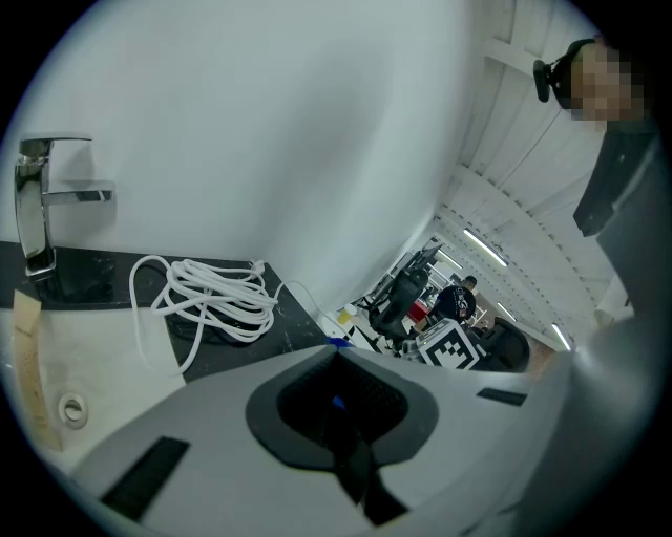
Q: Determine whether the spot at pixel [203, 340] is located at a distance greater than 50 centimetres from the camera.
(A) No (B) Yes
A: (A) No
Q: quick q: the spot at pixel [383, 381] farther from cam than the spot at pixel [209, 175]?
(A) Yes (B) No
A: (B) No
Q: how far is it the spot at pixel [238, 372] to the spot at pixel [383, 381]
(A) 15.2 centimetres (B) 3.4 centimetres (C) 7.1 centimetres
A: (C) 7.1 centimetres
